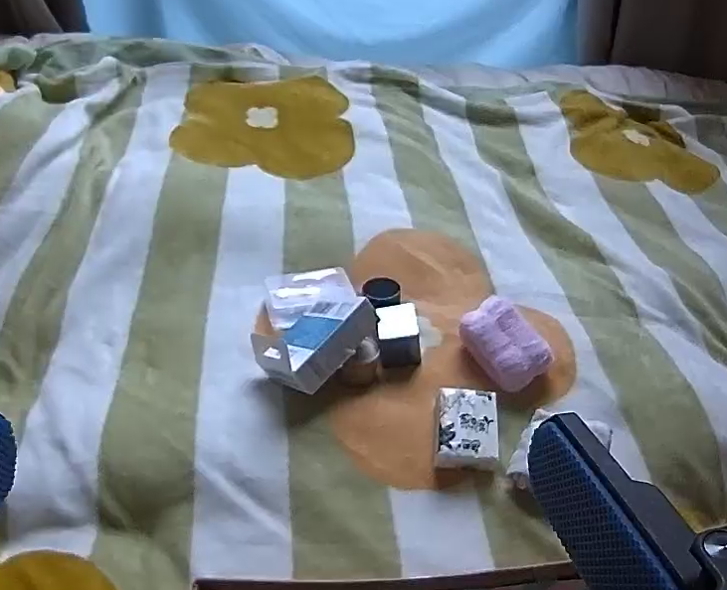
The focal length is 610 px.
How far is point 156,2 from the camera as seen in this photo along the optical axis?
110.8 centimetres

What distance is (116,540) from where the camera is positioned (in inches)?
14.87

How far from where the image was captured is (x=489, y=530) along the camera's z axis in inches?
16.18

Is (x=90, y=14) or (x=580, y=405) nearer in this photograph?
(x=580, y=405)

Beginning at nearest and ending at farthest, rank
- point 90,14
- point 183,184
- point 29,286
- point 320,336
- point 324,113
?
point 320,336 < point 29,286 < point 183,184 < point 324,113 < point 90,14

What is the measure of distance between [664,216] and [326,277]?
0.441 meters

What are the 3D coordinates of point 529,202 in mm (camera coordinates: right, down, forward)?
(200, -107, 711)

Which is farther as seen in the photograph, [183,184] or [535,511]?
[183,184]

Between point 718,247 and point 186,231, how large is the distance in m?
0.613

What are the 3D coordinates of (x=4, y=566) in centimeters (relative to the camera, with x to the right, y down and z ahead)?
(-23.8, 19.6, 34.1)

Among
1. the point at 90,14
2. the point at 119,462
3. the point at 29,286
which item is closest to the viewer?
the point at 119,462

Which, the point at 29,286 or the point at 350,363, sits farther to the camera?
the point at 29,286

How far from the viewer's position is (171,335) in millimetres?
520

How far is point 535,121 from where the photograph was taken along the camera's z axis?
2.828 feet

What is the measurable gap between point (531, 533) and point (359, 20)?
1062mm

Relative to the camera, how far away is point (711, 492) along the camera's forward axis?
0.413 meters

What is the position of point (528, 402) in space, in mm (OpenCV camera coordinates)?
(137, 89, 489)

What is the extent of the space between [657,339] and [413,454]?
265 millimetres

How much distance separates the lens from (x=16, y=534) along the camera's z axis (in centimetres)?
36.4

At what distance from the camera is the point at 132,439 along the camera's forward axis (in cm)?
42.0

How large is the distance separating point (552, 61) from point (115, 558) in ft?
3.973

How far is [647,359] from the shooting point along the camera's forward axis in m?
0.505

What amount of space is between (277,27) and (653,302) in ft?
3.081
